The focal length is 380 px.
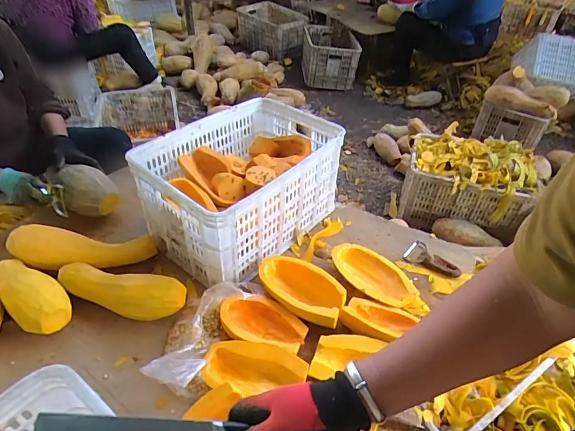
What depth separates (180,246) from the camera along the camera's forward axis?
3.618 feet

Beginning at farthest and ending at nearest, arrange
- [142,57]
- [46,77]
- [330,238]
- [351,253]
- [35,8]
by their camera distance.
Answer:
[142,57]
[46,77]
[35,8]
[330,238]
[351,253]

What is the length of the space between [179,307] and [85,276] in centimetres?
25.8

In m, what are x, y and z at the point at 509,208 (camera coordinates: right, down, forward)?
(0.945, -0.028, 1.566)

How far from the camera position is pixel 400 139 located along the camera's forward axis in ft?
7.303

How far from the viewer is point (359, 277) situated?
109.8cm

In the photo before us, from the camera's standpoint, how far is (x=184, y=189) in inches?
41.31

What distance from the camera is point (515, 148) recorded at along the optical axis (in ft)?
5.296

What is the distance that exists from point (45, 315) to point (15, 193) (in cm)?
41.8

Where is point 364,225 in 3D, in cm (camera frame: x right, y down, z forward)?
(26.6, 3.3, 129.7)

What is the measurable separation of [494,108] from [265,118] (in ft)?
4.753

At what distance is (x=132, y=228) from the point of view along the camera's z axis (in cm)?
130.6

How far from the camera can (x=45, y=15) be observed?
1692 millimetres

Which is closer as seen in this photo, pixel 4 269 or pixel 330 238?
pixel 4 269

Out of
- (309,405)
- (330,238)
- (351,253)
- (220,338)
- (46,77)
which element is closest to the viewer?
(309,405)

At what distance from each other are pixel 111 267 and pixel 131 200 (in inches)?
10.11

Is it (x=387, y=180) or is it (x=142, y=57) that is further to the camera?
(x=142, y=57)

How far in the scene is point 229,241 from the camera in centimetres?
94.5

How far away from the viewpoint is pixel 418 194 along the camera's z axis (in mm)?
1715

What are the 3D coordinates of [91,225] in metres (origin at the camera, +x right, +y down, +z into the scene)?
(-0.621, 0.033, 1.244)

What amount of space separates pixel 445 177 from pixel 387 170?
0.636 metres

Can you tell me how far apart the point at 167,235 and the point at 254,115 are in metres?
0.513

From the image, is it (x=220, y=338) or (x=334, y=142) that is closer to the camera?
(x=220, y=338)
